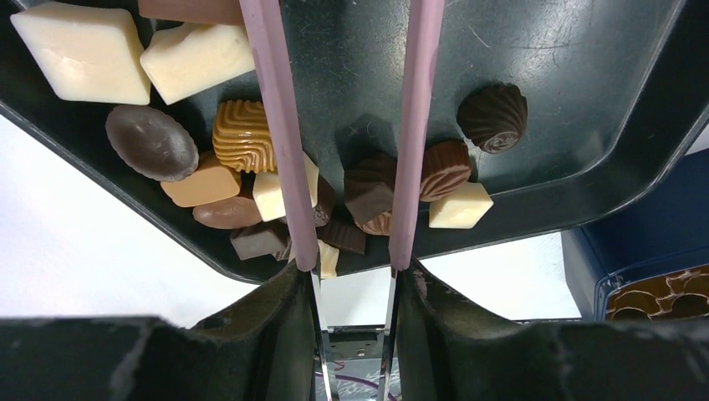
**Question:** Where is the brown gridded insert left-right relative to the gripper fingers, and how far?
**Answer:** Right: 21.3 centimeters

**Question:** Looking down the gripper's axis, how far ahead of the tips is the dark blue gridded box at x=645, y=242?
**Answer:** Approximately 2.2 centimeters

**Question:** In this image, is the chocolate at x=491, y=116 less than 4.8 centimeters from the tips of the fingers?
**Answer:** No

**Question:** In which lateral direction, left or right, does the black tray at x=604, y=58 sit relative to the gripper?
**Answer:** Right

**Question:** By how much, and which way, is the dark blue gridded box at x=645, y=242 off to the side of the gripper?
**Answer:** Right: 15.4 centimeters

